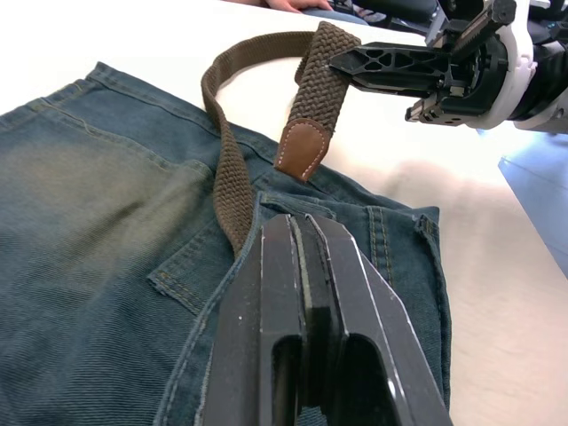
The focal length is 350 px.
* **depth at pixel column 453, row 349:** 208mm.
* **3D dist pixel column 460, row 163 to pixel column 530, row 38:** 146mm.
* **direct distance pixel column 76, row 341–pixel column 119, row 288:** 34mm.
* **foreground pick, pixel column 530, row 38 vs pixel column 76, row 341:** Pixel column 76, row 341.
* **measured depth of pixel column 109, row 297:** 188mm.
* **depth order pixel column 72, row 217 vs pixel column 119, row 288 - farther:** Pixel column 72, row 217.
